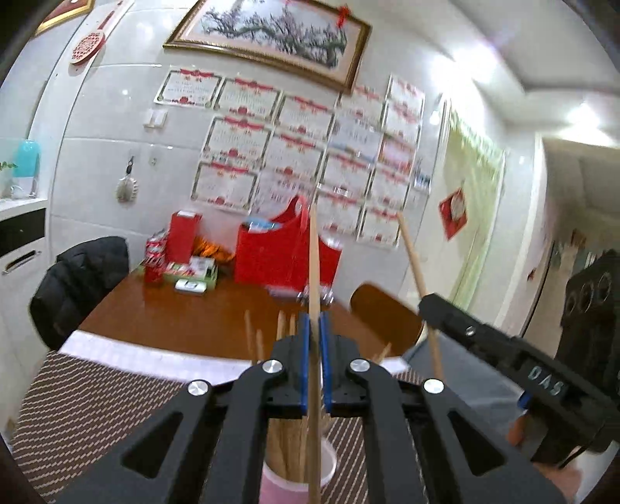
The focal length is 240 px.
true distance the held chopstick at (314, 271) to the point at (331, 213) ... 40.5 in
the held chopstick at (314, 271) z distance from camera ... 5.7 in
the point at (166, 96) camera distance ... 28.3 in
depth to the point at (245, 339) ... 21.1 in
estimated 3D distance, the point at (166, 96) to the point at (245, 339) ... 41.0 in
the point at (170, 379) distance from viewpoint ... 12.8 in
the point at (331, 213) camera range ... 44.9 in
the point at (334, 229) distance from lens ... 46.2 in
